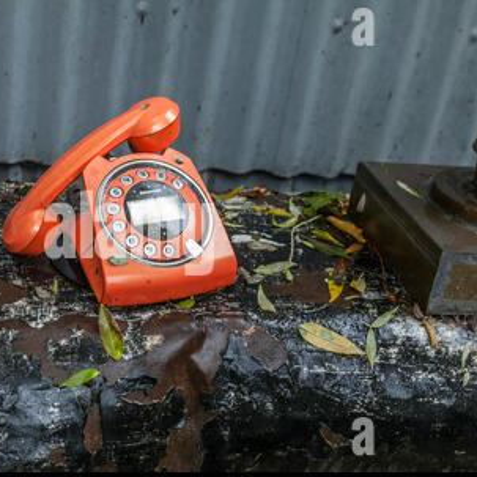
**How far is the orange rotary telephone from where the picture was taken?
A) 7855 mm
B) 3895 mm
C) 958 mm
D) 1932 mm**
C

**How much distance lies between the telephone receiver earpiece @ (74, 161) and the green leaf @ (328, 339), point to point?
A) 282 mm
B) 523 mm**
A

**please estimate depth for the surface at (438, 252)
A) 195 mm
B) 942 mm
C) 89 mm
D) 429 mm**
B

